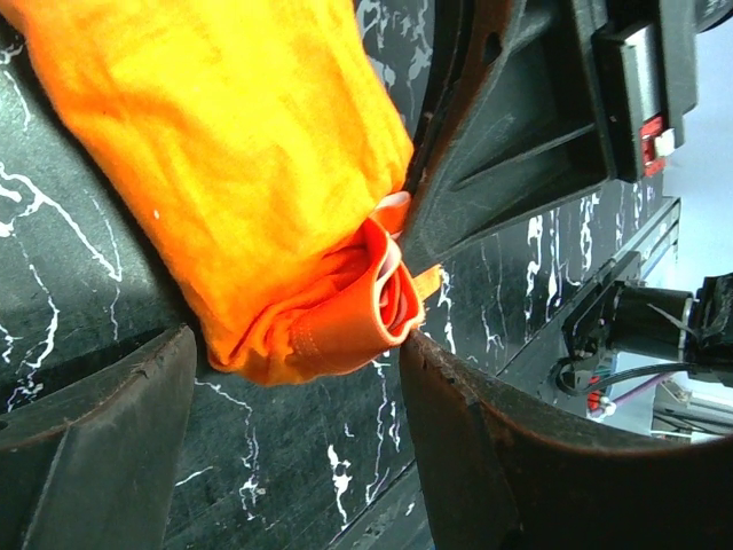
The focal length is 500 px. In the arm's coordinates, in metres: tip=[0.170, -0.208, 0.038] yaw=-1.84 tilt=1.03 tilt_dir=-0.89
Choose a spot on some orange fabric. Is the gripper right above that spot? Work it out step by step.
Orange fabric: at (220, 97)
Where the gripper would land: (295, 338)
Gap right in the image ≈ -0.023 m
Gap up in the image ≈ 0.066 m
Image right, in the arm's axes = (cos(yaw), sin(yaw)) = (cos(-1.84), sin(-1.84)) = (-0.266, -0.964)
Image up, in the arm's axes = (-sin(yaw), cos(yaw)) = (0.964, -0.266)
Move = gap right * image right + gap up * image up = -0.023 * (-0.266, -0.964) + 0.066 * (0.964, -0.266) = (0.070, 0.005) m
Target = tip + move = (0.170, -0.208) + (0.070, 0.005) = (0.240, -0.203) m
Length of the move = sqrt(0.070^2 + 0.005^2) = 0.070 m
Lined up (within 0.02 m)? 0.070 >= 0.02, so no
